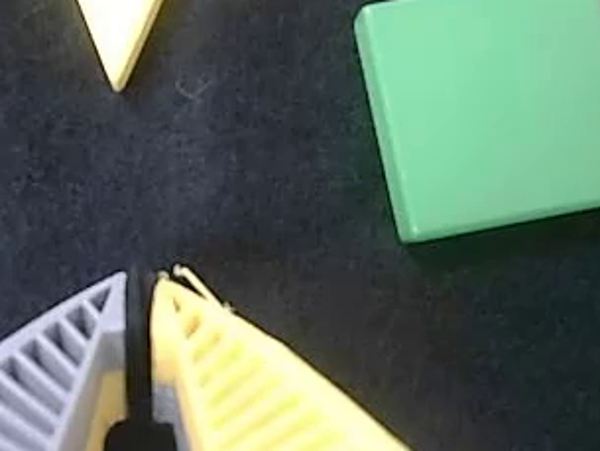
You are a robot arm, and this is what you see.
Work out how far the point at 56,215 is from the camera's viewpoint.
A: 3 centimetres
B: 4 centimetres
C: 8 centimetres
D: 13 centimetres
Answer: D
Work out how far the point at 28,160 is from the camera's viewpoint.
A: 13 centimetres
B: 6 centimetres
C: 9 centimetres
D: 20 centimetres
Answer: A
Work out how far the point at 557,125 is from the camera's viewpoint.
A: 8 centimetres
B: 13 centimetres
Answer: B
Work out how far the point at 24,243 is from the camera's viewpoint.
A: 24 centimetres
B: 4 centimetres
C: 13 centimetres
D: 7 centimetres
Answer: C
